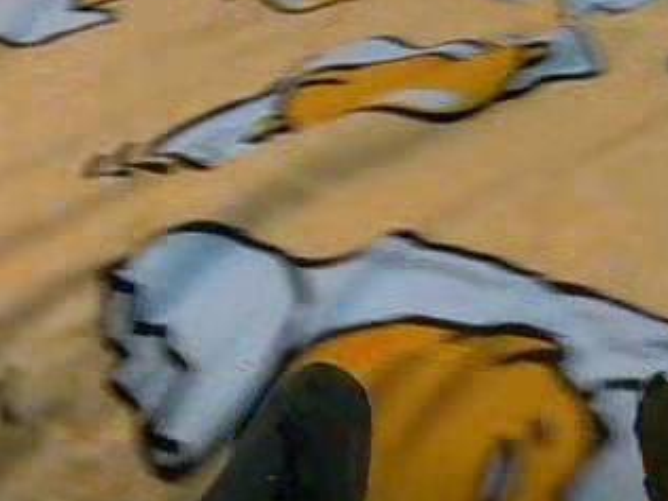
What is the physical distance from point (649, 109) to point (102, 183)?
1.004 ft

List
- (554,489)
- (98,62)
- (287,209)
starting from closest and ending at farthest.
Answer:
1. (554,489)
2. (287,209)
3. (98,62)

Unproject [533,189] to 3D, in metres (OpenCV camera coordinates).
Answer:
(0.100, -0.030, 0.430)

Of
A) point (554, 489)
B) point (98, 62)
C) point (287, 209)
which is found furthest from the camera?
point (98, 62)

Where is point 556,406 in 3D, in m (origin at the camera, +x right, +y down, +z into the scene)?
(0.091, 0.064, 0.343)

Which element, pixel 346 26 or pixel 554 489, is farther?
pixel 346 26

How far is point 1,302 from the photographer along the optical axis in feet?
1.289

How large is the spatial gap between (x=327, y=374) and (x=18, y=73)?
0.496m

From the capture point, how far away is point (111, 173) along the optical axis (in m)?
0.453

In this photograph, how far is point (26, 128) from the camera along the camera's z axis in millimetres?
492

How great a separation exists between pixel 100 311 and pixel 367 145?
0.517 ft

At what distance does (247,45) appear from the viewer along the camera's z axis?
0.576 m

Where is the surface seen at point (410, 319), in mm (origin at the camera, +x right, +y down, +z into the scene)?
(32, 30, 369)

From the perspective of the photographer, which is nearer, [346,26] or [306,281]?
[306,281]

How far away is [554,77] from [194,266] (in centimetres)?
25.9

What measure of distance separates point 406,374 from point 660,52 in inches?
12.98

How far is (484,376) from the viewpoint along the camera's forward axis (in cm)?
35.2

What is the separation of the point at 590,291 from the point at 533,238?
0.041 metres

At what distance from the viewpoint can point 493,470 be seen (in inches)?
13.39

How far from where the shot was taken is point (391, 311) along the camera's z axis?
1.225ft

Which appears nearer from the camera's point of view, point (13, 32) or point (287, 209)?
point (287, 209)

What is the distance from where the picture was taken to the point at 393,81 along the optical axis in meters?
0.517

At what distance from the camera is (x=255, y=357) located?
0.367 m
